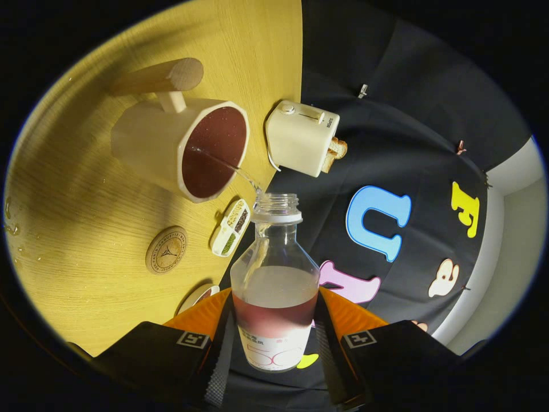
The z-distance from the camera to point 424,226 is 699 mm.
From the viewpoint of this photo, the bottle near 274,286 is 98 mm away.
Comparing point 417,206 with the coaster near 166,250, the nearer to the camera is the coaster near 166,250.
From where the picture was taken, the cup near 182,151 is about 78 mm away.
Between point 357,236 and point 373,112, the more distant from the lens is point 373,112.
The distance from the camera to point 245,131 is 135 mm.
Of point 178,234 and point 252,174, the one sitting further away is point 252,174.
